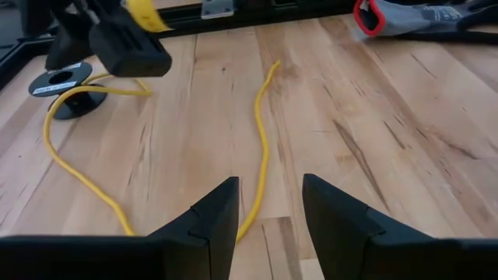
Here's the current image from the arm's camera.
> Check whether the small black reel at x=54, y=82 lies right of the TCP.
No.
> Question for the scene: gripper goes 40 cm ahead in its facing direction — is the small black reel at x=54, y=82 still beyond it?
No.
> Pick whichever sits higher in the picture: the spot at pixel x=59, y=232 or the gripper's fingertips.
The gripper's fingertips.
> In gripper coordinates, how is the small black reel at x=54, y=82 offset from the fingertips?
Left: 23.0 cm; up: 2.4 cm; forward: 18.8 cm.
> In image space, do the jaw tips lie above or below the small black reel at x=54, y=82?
Below.
